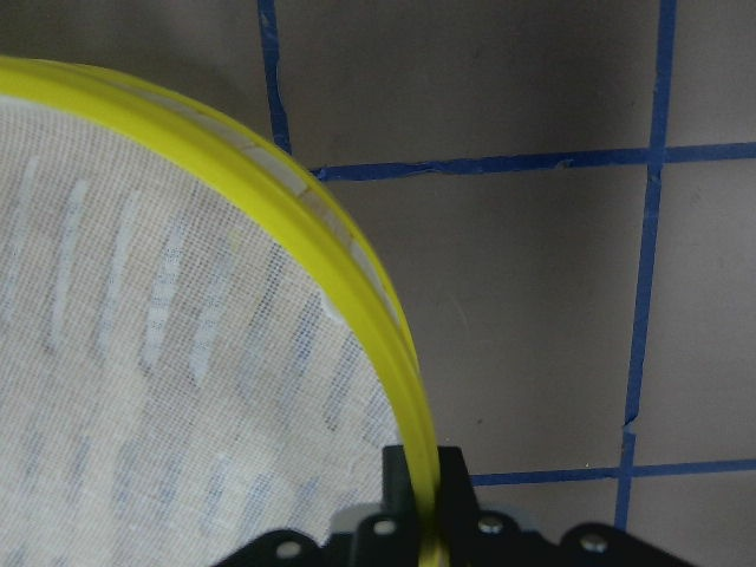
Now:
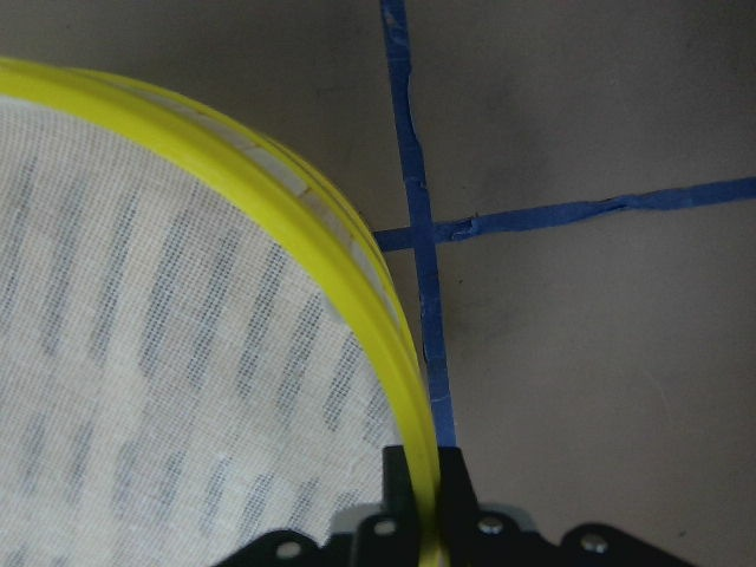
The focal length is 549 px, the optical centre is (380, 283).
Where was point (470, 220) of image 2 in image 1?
[320, 169]
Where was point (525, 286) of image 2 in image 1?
[360, 222]
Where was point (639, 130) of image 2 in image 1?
[442, 114]
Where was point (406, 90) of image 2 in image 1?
[275, 71]
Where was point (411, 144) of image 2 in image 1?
[278, 111]
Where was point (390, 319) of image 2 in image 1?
moved
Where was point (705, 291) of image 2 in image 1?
[492, 236]
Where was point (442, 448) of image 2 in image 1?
on the gripper
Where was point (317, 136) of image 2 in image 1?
[211, 99]
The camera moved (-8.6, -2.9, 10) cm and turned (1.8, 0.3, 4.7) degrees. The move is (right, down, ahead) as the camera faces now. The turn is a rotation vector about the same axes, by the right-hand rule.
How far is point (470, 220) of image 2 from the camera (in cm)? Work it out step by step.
In image 1: (320, 169)
Lens distortion: small
Corrected for the turn = (320, 169) rotated by (-1.8, -0.3, -4.7) degrees = (309, 192)
Shift in x = 309 - 470 = -161 px
Pixels from centre = 309 - 380 = -71 px
Depth = (focal length * move right - pixels from centre * move ahead) / shift = (549 * (-8.6) - (-71) * 10) / (-161) = (-4721.4 - (-710)) / (-161) = -4011.4 / (-161) = 24.9 cm
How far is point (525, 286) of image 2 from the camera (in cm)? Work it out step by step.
In image 1: (360, 222)
Lens distortion: small
Corrected for the turn = (360, 222) rotated by (-1.8, -0.3, -4.7) degrees = (353, 241)
Shift in x = 353 - 525 = -172 px
Pixels from centre = 353 - 380 = -27 px
Depth = (focal length * move right - pixels from centre * move ahead) / shift = (549 * (-8.6) - (-27) * 10) / (-172) = (-4721.4 - (-270)) / (-172) = -4451.4 / (-172) = 25.9 cm
